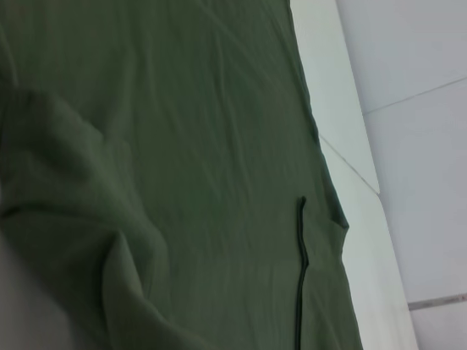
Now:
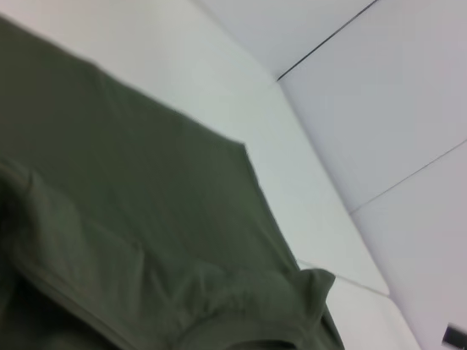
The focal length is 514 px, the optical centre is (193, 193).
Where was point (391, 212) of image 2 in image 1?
[403, 120]
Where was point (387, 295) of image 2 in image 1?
[378, 194]
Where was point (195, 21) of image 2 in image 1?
out of view
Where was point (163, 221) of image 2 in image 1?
[218, 39]
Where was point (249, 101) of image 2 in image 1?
out of view
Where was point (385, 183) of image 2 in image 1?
[406, 92]
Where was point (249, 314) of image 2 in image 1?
[273, 150]
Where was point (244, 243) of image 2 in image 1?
[279, 93]
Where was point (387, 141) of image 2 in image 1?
[421, 50]
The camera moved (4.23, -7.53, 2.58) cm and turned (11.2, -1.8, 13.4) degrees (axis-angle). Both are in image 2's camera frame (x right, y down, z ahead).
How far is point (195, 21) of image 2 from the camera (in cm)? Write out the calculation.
In image 1: out of view, so can't triangulate
Depth ~ 93.6 cm
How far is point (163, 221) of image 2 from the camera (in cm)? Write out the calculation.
In image 1: (218, 39)
Lens distortion: small
Without the rotation = (218, 39) rotated by (-11.2, 1.8, -13.4) degrees = (209, 139)
Disparity in y = 139 - 221 = -82 px
Pixels from centre = 139 - 193 = -54 px
Depth = (focal length * move down - pixels from centre * move ahead) / disparity = (514 * (-7.53) - (-54) * 2.58) / (-82) = (-3870.42 - (-139.32)) / (-82) = -3731.1 / (-82) = 45.5 cm
